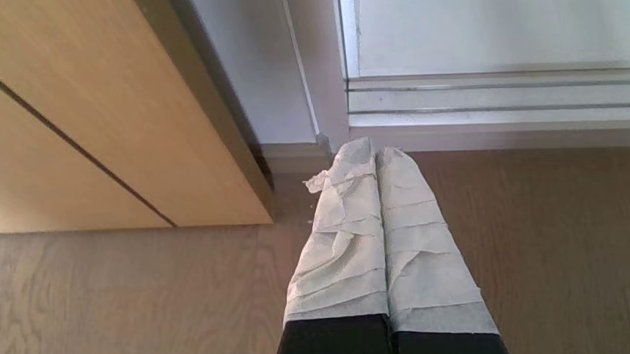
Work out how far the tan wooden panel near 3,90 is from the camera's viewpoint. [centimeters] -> Its depth is about 41.5 cm.
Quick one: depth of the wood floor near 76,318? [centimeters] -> 73.4 cm or so.
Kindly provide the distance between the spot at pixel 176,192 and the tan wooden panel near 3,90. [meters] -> The distance is about 0.243 m.
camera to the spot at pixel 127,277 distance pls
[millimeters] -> That's 750 mm.
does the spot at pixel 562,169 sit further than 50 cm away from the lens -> Yes.
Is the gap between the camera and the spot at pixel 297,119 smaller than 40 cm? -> No.
